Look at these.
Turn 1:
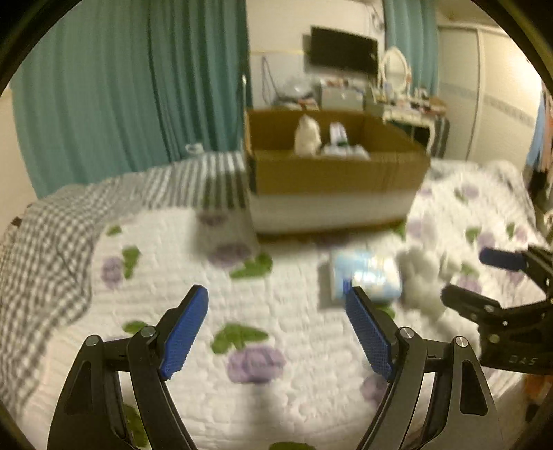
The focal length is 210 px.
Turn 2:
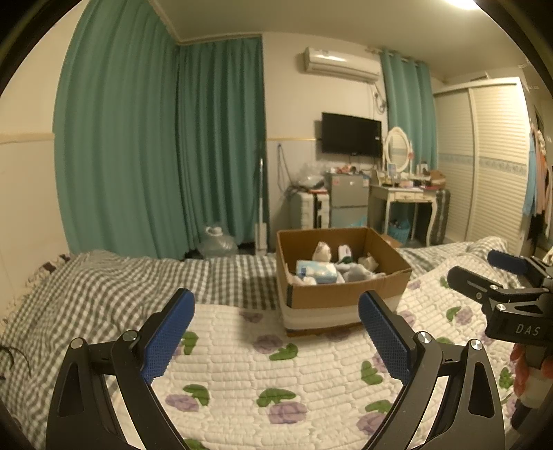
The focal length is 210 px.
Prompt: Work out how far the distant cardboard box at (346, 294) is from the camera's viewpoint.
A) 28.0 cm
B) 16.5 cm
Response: A)

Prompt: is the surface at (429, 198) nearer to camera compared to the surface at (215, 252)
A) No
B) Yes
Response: A)

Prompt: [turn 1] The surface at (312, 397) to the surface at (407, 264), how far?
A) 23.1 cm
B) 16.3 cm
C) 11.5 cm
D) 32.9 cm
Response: B)

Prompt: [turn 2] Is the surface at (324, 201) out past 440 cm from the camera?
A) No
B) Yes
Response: A)

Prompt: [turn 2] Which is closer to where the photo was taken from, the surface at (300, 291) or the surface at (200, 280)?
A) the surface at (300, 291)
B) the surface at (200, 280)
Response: A)

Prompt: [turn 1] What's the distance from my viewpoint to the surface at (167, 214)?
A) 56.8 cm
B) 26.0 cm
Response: B)

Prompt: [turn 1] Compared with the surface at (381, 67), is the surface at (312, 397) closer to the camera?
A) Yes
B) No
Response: A)

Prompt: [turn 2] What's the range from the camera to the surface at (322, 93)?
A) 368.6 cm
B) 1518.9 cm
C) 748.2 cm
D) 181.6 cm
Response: D)

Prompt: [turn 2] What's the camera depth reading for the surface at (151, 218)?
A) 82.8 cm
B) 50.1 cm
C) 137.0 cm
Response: C)

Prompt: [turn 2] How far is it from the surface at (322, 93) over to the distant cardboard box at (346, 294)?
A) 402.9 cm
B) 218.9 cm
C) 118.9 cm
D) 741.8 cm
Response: B)

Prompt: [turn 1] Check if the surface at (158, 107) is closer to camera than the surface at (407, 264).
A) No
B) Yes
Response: A)

